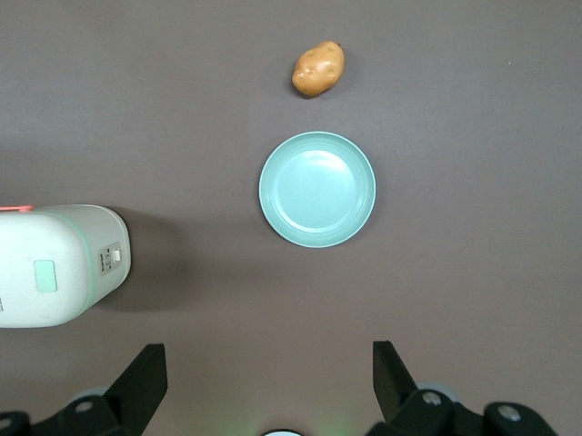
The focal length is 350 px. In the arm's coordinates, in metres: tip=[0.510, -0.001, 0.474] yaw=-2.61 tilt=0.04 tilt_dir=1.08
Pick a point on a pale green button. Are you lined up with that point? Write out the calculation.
Pale green button: at (45, 272)
Where the gripper would land: (300, 208)
Offset right in the picture ≈ -0.335 m
Offset up in the picture ≈ -0.056 m
Picture right, in the arm's axes = (cos(yaw), sin(yaw)) = (cos(-2.61), sin(-2.61)) = (-0.862, -0.507)
Picture up, in the arm's axes = (-sin(yaw), cos(yaw)) = (0.507, -0.862)
Move = offset right × picture right + offset up × picture up = -0.335 × (-0.862, -0.507) + (-0.056) × (0.507, -0.862) = (0.260, 0.218) m
New position = tip + move = (0.510, -0.001) + (0.260, 0.218) = (0.770, 0.217) m
Length of the move = √(0.260² + 0.218²) = 0.339 m
Lined up (within 0.02 m)? 0.339 ≥ 0.02, so no
